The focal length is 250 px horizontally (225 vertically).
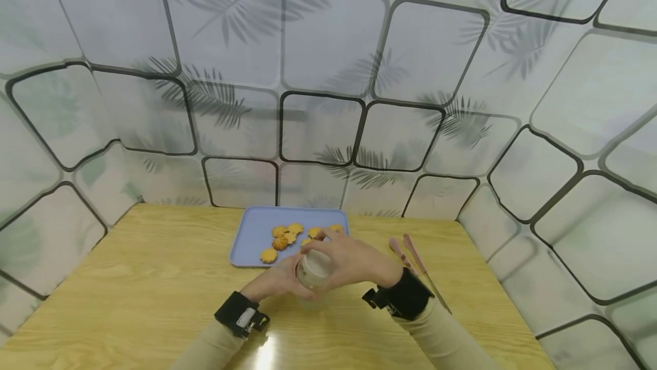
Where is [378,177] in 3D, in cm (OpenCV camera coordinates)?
(14.4, -2.2, 69.3)

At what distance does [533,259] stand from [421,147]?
0.375 metres

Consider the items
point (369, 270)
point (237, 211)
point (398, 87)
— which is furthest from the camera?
point (237, 211)

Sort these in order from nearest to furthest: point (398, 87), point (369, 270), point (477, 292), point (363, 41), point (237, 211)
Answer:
point (369, 270), point (363, 41), point (398, 87), point (477, 292), point (237, 211)

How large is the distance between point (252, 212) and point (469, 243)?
64.2 centimetres

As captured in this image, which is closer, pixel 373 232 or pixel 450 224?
pixel 373 232

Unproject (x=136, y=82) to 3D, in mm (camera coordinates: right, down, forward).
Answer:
(-384, -229, 496)

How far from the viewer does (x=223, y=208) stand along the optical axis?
72.4 cm

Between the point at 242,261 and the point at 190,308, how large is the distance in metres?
0.139

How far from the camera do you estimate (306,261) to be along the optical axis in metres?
0.447

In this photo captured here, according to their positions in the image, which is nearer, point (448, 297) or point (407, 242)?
point (448, 297)

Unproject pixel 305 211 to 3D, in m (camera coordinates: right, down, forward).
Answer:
(-0.065, 0.089, 0.733)

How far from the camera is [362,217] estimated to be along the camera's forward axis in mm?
761

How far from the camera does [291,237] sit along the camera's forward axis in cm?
64.8

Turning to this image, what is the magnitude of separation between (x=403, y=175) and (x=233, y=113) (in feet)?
1.552

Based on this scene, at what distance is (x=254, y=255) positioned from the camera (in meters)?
0.598

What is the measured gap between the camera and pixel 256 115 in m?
0.560

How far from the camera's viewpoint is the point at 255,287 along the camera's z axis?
0.440m

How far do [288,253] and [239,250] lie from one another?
119mm

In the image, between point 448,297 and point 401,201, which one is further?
point 401,201

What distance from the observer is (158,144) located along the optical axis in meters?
0.574

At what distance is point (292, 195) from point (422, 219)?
423 millimetres

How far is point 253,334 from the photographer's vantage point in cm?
45.1
